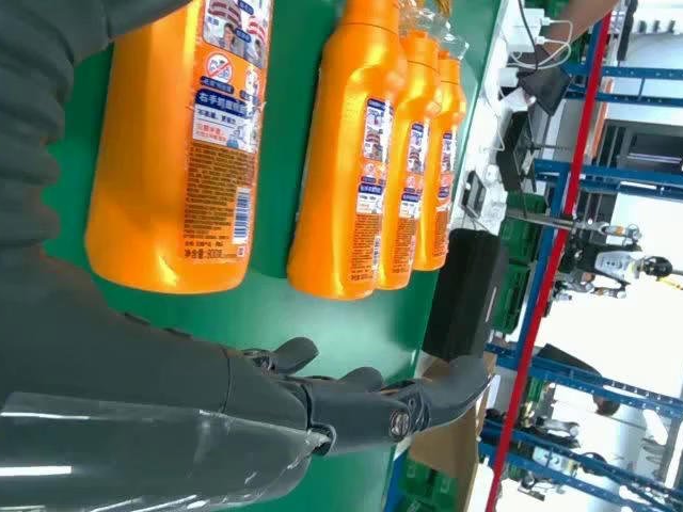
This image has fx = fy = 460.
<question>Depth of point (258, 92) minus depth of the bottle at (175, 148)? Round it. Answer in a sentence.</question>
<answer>Point (258, 92) sits deeper in the scene than the bottle at (175, 148), by 4 cm.</answer>
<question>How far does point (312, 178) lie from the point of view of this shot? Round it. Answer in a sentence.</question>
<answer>The distance from the camera to point (312, 178) is 42 cm.</answer>
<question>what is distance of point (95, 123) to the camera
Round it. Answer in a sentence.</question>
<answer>The distance between the camera and point (95, 123) comes out to 26 cm.</answer>
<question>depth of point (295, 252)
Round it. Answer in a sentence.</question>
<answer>In camera coordinates, point (295, 252) has a depth of 43 cm.</answer>
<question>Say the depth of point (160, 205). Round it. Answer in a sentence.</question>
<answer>Point (160, 205) appears at a camera distance of 25 cm.</answer>
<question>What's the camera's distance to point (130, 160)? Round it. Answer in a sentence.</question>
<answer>From where the picture was taken, point (130, 160) is about 25 cm away.</answer>
